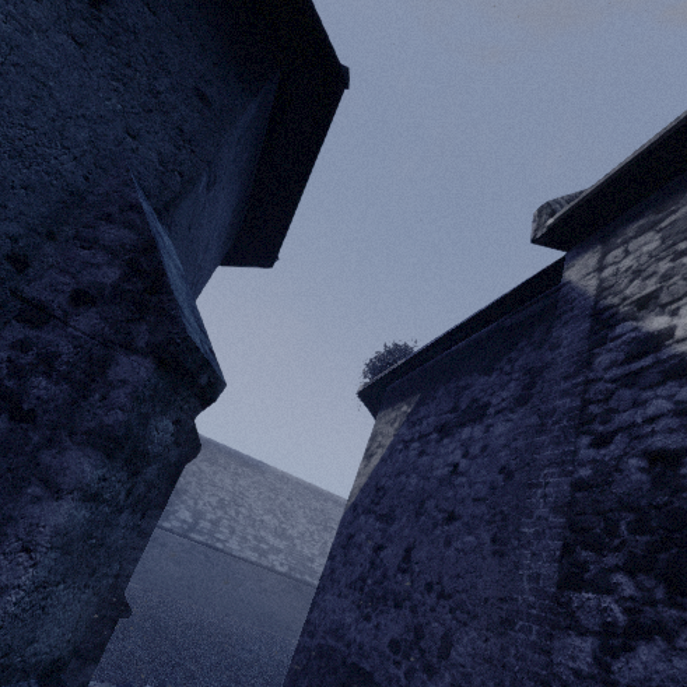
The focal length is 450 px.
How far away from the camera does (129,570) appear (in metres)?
5.07

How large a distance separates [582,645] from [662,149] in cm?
359

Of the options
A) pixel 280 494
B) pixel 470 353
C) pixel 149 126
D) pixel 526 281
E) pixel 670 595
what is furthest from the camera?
pixel 280 494

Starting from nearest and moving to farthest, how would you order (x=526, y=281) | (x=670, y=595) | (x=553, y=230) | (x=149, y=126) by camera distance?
(x=670, y=595), (x=149, y=126), (x=553, y=230), (x=526, y=281)

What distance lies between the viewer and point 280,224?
6519 mm

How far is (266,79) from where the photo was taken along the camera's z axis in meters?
4.42

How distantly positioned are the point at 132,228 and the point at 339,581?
21.9ft

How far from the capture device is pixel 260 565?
82.5ft

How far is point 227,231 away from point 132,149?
2.85 meters

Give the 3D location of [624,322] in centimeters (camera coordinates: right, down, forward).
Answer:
(218, -16, 335)

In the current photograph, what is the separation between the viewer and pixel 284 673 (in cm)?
1459

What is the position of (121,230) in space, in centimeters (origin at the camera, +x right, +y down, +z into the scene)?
(-141, -72, 296)

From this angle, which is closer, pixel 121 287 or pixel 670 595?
pixel 670 595

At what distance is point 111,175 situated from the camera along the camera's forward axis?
3.22 metres

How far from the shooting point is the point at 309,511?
103ft

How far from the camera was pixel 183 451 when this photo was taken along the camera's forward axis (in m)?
5.62

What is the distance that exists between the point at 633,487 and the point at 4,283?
155 inches

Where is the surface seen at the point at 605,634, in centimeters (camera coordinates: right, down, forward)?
(144, 159, 234)

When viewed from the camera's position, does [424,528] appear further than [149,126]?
Yes

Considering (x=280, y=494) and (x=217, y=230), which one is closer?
(x=217, y=230)

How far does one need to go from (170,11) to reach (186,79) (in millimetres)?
457

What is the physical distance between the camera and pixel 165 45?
11.7ft

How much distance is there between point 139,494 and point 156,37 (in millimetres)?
3289
